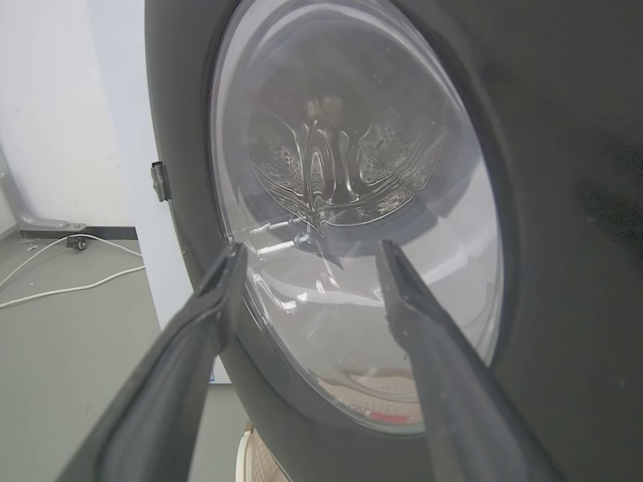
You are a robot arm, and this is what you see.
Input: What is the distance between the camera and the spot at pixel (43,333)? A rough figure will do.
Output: 77 cm
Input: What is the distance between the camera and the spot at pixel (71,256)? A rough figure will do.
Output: 105 cm
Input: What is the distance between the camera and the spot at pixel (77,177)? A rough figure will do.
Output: 102 cm
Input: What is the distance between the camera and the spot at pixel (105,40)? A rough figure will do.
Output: 34 cm
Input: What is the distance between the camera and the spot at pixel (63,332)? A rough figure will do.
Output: 78 cm
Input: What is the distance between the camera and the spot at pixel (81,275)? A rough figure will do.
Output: 97 cm
